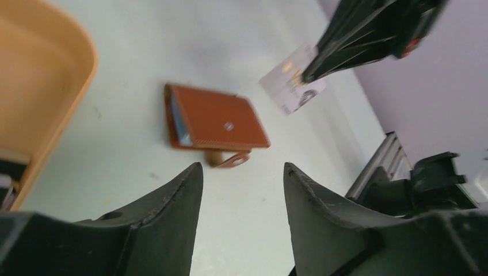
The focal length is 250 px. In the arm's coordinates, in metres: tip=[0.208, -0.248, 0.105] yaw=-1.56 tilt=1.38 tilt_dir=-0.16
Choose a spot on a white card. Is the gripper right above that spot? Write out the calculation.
White card: at (290, 93)
Where the gripper would land: (167, 196)
Gap right in the image ≈ 0.067 m
Gap up in the image ≈ 0.090 m
Image right, in the arm's axes = (cos(yaw), sin(yaw)) = (cos(-1.56), sin(-1.56)) = (0.011, -1.000)
Image up, in the arm's axes = (-sin(yaw), cos(yaw)) = (1.000, 0.011)
Move = gap right × image right + gap up × image up = 0.067 × (0.011, -1.000) + 0.090 × (1.000, 0.011) = (0.091, -0.066) m
Target = tip + move = (0.208, -0.248) + (0.091, -0.066) = (0.299, -0.314) m
Length of the move = √(0.091² + (-0.066)²) = 0.112 m
Lined up (within 0.02 m)? 0.112 ≥ 0.02, so no
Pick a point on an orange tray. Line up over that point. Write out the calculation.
Orange tray: at (48, 53)
Where the gripper would land: (167, 196)
Gap right in the image ≈ -0.114 m
Gap up in the image ≈ 0.094 m
Image right, in the arm's axes = (cos(yaw), sin(yaw)) = (cos(-1.56), sin(-1.56)) = (0.011, -1.000)
Image up, in the arm's axes = (-sin(yaw), cos(yaw)) = (1.000, 0.011)
Move = gap right × image right + gap up × image up = -0.114 × (0.011, -1.000) + 0.094 × (1.000, 0.011) = (0.093, 0.115) m
Target = tip + move = (0.208, -0.248) + (0.093, 0.115) = (0.301, -0.133) m
Length of the move = √(0.093² + 0.115²) = 0.148 m
Lined up to begin with (within 0.02 m)? 0.148 ≥ 0.02, so no
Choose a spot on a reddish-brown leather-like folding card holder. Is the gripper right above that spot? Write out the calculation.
Reddish-brown leather-like folding card holder: at (214, 125)
Where the gripper would land: (167, 196)
Gap right in the image ≈ 0.025 m
Gap up in the image ≈ 0.068 m
Image right, in the arm's axes = (cos(yaw), sin(yaw)) = (cos(-1.56), sin(-1.56)) = (0.011, -1.000)
Image up, in the arm's axes = (-sin(yaw), cos(yaw)) = (1.000, 0.011)
Move = gap right × image right + gap up × image up = 0.025 × (0.011, -1.000) + 0.068 × (1.000, 0.011) = (0.068, -0.024) m
Target = tip + move = (0.208, -0.248) + (0.068, -0.024) = (0.276, -0.272) m
Length of the move = √(0.068² + (-0.024)²) = 0.072 m
Lined up (within 0.02 m)? 0.072 ≥ 0.02, so no
